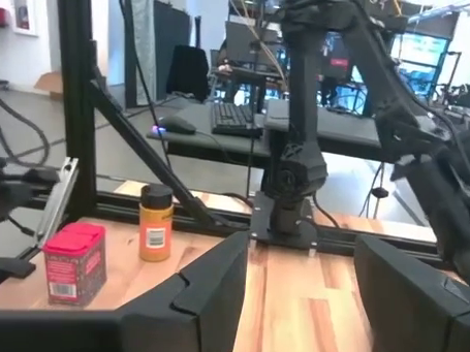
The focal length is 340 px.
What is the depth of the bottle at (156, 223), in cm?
51.9
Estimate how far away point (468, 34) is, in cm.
410.5
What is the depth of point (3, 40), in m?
4.616
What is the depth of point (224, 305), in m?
0.077
